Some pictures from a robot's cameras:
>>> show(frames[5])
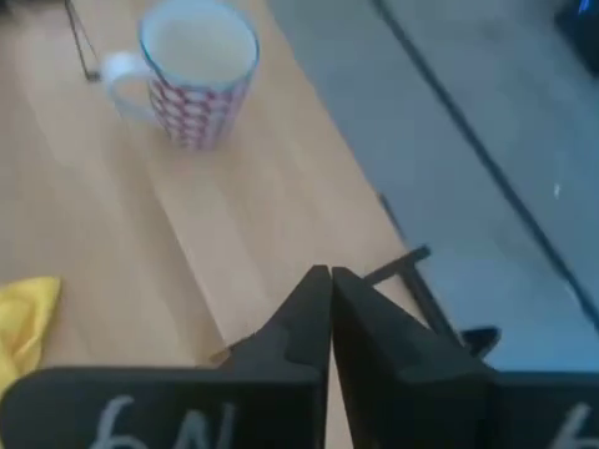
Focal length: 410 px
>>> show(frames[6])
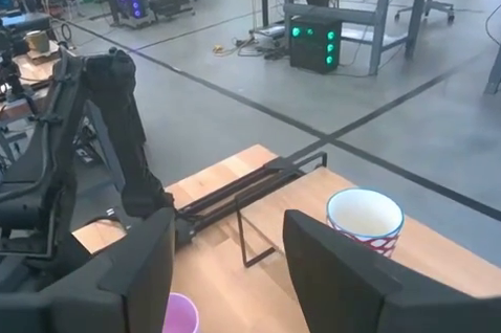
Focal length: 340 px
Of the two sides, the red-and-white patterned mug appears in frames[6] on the right.
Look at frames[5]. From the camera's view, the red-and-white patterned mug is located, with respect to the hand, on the left.
